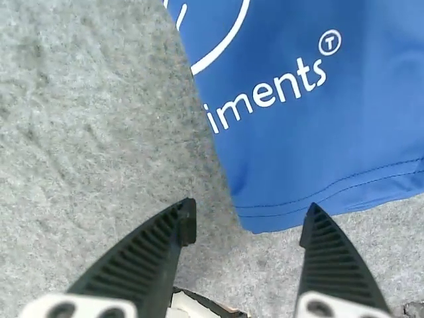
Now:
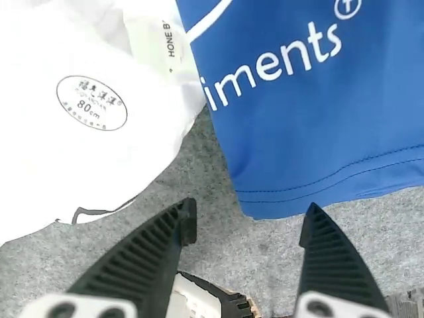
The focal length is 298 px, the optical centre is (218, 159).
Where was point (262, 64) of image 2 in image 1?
[258, 93]
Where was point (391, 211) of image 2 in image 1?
[380, 226]
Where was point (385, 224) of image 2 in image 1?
[376, 239]
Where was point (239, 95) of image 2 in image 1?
[238, 119]
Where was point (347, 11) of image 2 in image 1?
[329, 49]
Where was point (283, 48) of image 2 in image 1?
[276, 79]
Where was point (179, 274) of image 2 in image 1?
[181, 292]
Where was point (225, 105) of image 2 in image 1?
[226, 128]
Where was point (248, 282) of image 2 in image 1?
[248, 299]
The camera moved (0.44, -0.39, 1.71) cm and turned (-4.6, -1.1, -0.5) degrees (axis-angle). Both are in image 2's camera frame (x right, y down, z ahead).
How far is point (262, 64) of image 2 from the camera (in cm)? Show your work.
Match in image 1: (258, 93)
Lens distortion: small
Without the rotation = (258, 93) rotated by (4.6, 1.1, 0.5) degrees = (265, 68)
Parallax in y = 68 - 64 = 4 px, too small to triangulate
Depth ≈ 14.5 cm
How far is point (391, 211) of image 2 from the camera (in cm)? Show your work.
Match in image 1: (380, 226)
Lens distortion: small
Without the rotation = (380, 226) rotated by (4.6, 1.1, 0.5) degrees = (385, 203)
Parallax in y = 203 - 211 = -8 px, too small to triangulate
Depth ≈ 24.0 cm
